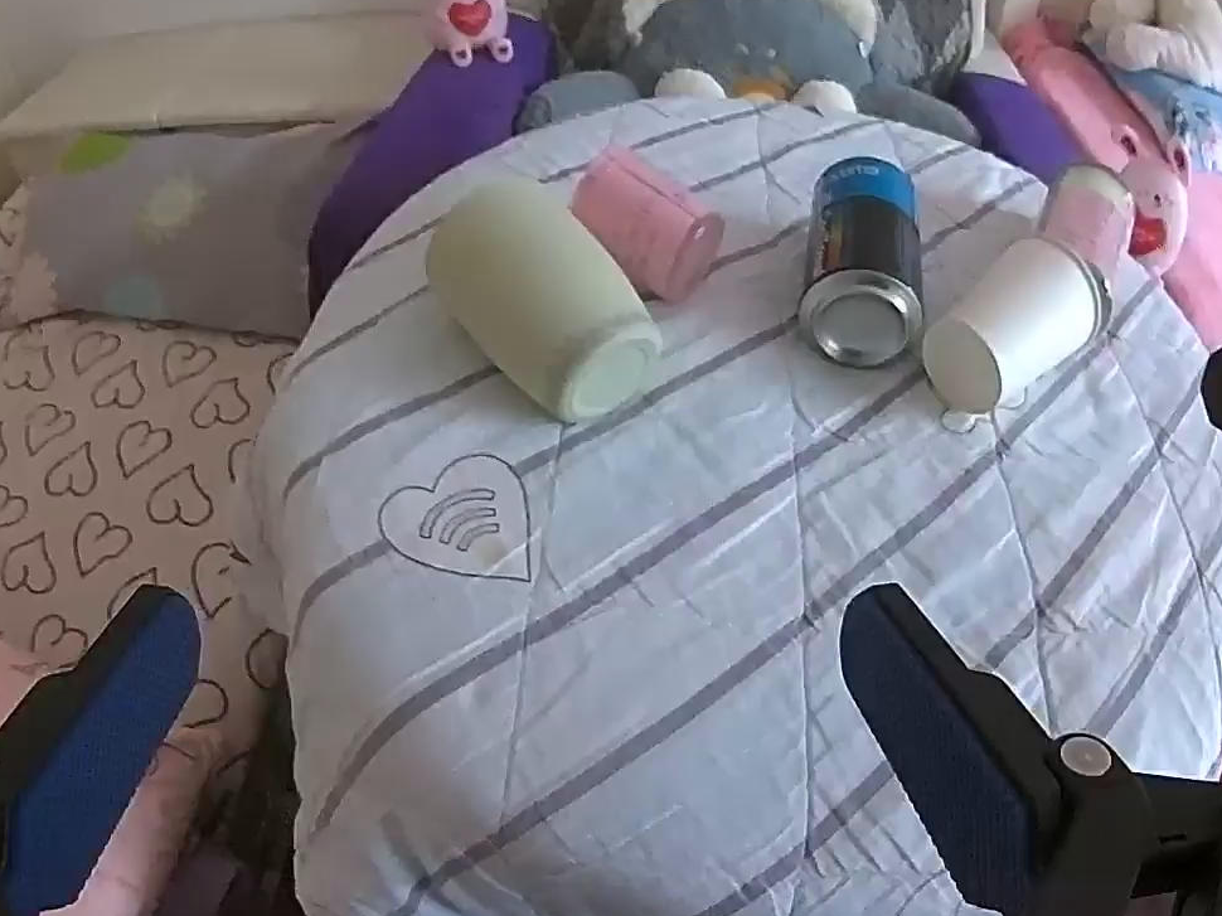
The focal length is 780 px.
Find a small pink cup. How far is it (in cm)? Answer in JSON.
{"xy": [660, 234], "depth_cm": 38.6}
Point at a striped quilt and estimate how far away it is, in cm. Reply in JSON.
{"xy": [577, 725], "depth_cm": 26.1}
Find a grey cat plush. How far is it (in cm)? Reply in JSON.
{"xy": [717, 30], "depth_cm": 95.1}
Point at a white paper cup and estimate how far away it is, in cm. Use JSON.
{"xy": [1032, 309], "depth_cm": 32.1}
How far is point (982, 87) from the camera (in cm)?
91.6
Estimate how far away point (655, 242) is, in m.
0.389
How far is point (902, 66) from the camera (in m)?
0.980
